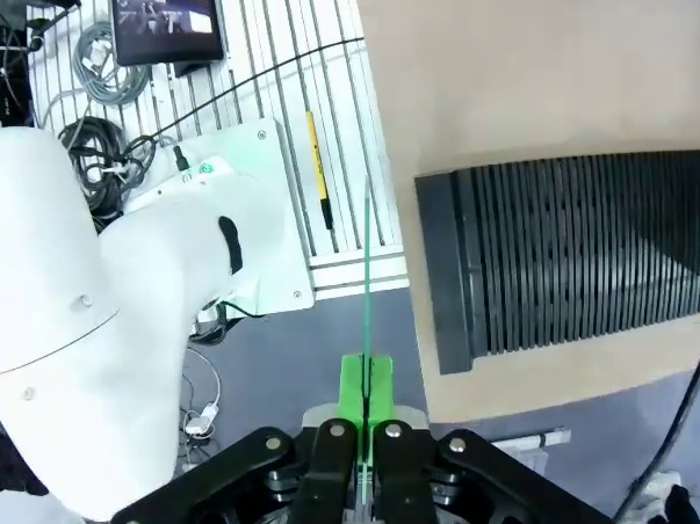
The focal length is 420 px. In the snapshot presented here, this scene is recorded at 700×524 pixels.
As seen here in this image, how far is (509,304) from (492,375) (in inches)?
3.59

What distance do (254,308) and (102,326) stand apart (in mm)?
337

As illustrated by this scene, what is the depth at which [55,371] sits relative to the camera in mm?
171

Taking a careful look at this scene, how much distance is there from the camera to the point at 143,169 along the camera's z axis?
19.70 inches

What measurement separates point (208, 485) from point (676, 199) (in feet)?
1.445

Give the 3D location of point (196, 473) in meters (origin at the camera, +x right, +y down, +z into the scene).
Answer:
(-0.039, 0.054, 0.092)

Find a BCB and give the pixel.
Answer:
(368, 281)

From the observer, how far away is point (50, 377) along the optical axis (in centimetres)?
16.8

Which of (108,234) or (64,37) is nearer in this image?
(108,234)

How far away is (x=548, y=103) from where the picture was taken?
33.0cm

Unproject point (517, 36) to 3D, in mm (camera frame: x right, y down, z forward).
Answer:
(150, -205, 316)

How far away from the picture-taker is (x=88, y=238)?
0.675ft

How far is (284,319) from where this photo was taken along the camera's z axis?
139.6 cm

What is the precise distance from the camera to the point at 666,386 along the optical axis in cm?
129.7

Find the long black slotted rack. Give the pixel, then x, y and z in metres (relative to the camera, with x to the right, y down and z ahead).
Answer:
(568, 257), at (0.200, -0.004, 0.345)

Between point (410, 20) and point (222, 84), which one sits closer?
point (410, 20)

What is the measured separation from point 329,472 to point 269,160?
0.448 meters

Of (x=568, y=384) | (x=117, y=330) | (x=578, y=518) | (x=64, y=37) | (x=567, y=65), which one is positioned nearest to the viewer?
(x=578, y=518)

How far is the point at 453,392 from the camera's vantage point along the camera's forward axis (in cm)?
41.8
